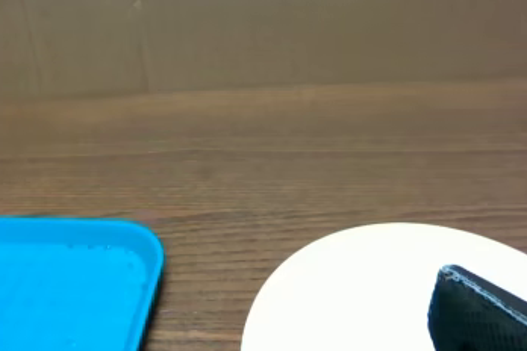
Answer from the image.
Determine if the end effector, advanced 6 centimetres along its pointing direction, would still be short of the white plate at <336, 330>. yep
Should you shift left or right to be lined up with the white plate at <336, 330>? right
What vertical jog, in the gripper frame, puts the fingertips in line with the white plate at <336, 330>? 17.0 centimetres down
